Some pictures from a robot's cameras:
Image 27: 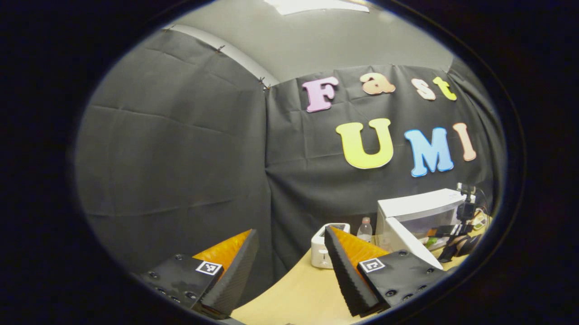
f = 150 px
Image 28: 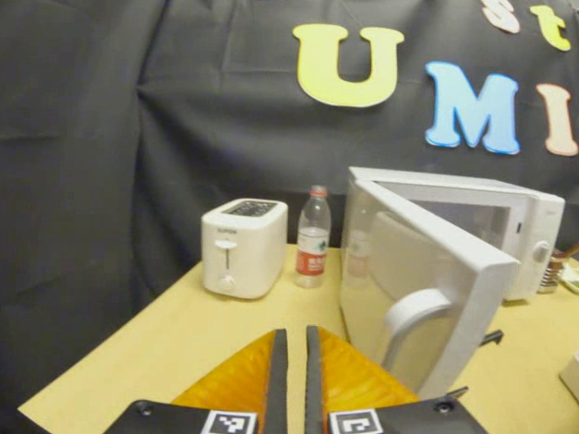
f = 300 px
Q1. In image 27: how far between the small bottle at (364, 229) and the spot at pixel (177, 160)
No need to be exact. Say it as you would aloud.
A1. Eighty-five centimetres.

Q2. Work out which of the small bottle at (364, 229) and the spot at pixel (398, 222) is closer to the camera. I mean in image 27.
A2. The spot at pixel (398, 222).

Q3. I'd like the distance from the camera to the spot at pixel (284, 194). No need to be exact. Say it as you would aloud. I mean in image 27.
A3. Ninety-three centimetres.

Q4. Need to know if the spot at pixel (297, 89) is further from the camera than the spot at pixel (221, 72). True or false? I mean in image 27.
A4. True.

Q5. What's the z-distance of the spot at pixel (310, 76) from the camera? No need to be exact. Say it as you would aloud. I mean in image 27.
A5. One hundred five centimetres.

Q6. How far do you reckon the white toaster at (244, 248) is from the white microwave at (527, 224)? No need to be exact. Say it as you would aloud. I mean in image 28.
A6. Fifty-six centimetres.

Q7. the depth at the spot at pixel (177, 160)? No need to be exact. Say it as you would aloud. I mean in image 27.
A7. Forty-seven centimetres.

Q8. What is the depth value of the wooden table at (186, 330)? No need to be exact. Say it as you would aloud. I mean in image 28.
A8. Forty-four centimetres.

